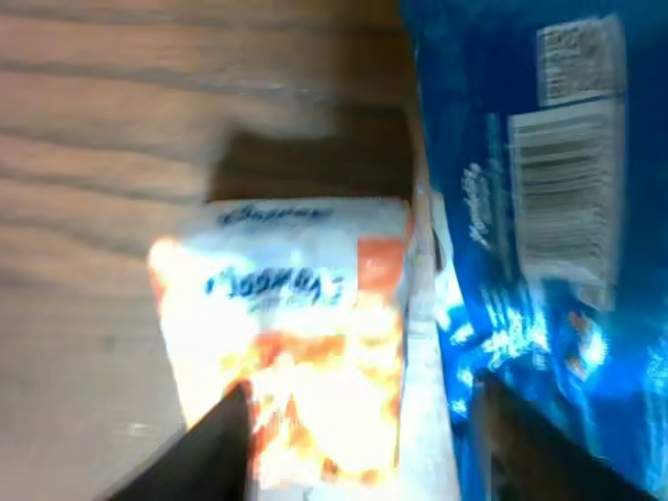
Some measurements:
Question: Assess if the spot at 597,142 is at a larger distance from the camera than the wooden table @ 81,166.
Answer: no

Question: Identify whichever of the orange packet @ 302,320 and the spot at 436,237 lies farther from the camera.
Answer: spot at 436,237

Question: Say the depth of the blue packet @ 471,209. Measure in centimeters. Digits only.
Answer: 9.8

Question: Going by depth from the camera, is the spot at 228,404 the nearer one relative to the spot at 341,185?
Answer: yes

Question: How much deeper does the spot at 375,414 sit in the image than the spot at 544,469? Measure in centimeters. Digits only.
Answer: 4.0

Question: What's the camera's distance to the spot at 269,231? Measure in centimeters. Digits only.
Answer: 9.1

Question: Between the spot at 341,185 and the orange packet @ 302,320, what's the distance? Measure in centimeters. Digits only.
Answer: 4.0

